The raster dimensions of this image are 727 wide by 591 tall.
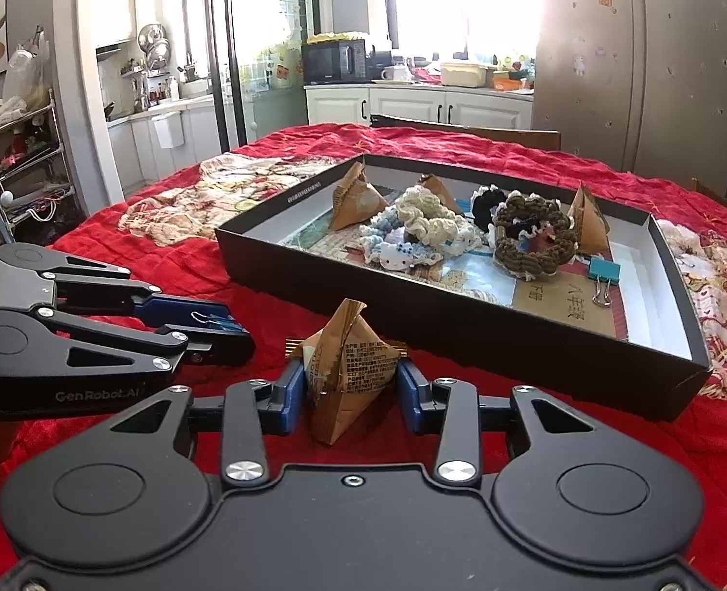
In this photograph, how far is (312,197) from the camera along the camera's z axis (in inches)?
13.10

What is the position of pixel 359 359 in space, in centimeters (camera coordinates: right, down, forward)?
(-0.1, 2.2, 12.5)

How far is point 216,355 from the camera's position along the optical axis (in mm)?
173

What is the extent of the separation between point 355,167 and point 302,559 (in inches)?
11.45

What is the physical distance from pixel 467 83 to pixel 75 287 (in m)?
1.990

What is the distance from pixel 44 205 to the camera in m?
1.036

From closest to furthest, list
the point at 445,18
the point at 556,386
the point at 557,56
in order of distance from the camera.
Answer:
the point at 556,386, the point at 557,56, the point at 445,18

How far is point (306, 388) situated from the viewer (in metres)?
0.127

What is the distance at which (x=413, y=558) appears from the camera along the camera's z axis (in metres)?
0.040

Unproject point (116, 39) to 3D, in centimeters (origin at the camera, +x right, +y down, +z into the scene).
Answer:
(-257.9, -264.7, 237.1)

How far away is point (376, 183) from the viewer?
0.388 m

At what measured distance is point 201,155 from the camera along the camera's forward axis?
96.45 inches

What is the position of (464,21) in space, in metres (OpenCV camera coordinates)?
(0.636, -1.654, 1.668)

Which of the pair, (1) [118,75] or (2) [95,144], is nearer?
(2) [95,144]

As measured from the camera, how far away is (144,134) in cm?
273.2

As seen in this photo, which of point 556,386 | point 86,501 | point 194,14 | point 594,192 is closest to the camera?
point 86,501

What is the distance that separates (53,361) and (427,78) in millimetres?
2116

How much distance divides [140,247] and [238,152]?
0.330 metres

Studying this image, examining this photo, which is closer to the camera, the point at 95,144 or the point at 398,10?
the point at 95,144

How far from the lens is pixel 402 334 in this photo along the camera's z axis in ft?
0.652

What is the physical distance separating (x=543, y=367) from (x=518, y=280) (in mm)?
91

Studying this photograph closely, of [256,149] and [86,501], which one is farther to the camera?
[256,149]

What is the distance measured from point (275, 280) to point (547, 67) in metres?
1.373
